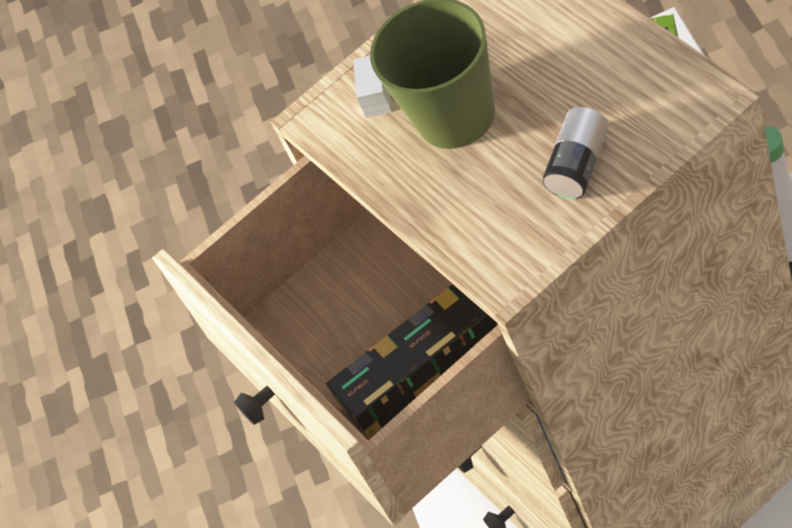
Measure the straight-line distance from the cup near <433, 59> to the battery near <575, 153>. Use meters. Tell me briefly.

It comes to 0.15 meters.

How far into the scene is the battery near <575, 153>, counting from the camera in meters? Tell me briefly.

I'd say 1.34 meters.

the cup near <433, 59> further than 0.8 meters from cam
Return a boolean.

True

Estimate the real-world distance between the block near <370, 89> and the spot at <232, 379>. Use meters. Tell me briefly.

They're about 1.78 meters apart.

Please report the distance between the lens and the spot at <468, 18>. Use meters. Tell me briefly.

Roughly 1.38 meters.

